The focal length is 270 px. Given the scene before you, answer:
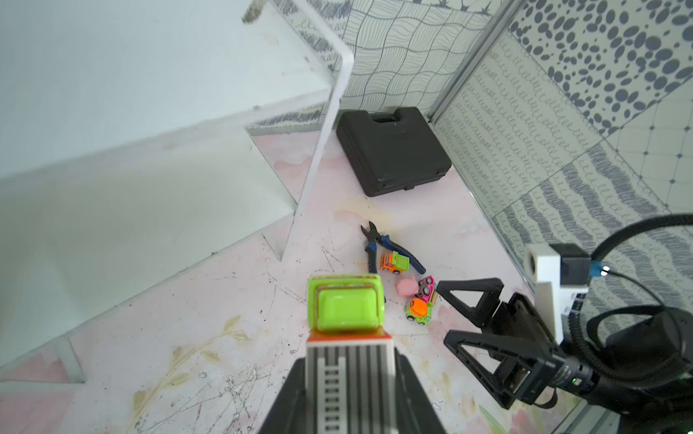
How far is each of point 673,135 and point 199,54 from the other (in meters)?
0.700

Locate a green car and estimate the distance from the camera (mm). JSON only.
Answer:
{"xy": [420, 309], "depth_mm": 486}

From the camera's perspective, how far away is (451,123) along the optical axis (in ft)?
2.741

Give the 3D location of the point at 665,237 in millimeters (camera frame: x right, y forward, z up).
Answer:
(576, 488, -34)

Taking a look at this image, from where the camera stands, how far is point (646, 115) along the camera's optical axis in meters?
0.476

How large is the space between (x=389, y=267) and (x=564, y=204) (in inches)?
17.13

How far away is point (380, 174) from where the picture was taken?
0.566m

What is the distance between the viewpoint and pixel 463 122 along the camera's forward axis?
796 millimetres

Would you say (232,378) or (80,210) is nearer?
(80,210)

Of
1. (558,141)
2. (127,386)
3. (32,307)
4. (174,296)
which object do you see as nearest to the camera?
(32,307)

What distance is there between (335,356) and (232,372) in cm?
38.3

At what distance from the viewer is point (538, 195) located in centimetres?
65.8

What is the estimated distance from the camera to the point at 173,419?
344mm

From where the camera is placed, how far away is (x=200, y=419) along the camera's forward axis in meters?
0.351

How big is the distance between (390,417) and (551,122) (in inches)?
29.00

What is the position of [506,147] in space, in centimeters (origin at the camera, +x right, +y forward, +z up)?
(41.3, 70.5, 16.7)

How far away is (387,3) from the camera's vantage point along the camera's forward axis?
0.505 meters

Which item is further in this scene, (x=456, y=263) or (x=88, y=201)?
(x=456, y=263)
